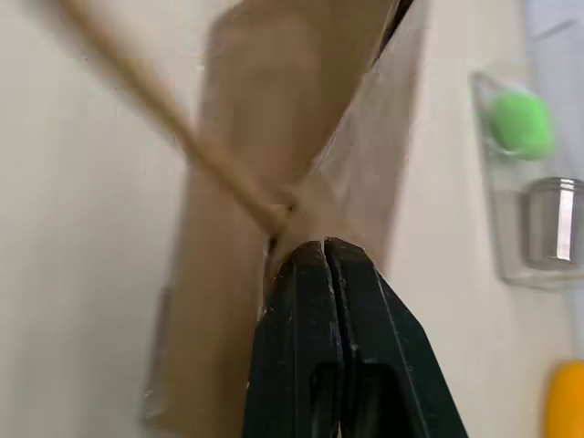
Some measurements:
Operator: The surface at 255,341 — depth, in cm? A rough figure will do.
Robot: Roughly 6 cm.
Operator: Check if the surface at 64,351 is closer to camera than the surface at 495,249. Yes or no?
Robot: Yes.
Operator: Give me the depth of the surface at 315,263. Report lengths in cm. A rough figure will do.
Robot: Roughly 8 cm.
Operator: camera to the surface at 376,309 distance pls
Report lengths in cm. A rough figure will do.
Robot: Roughly 7 cm.
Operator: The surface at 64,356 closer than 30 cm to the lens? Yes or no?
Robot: Yes.
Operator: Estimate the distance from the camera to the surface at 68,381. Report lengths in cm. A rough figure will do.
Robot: Roughly 14 cm.
